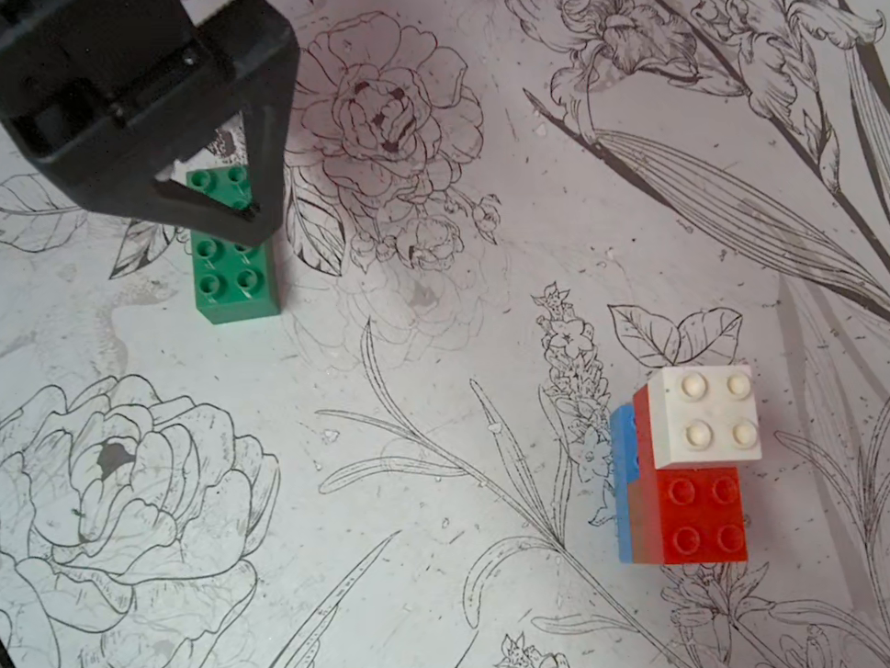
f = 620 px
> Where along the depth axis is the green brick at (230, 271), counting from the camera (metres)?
Roughly 0.276 metres.
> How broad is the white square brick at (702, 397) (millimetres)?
That'd be about 36 millimetres.
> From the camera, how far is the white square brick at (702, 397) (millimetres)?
It's about 215 millimetres away.
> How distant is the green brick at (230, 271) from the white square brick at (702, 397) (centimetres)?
Roughly 20.5 centimetres in a straight line.
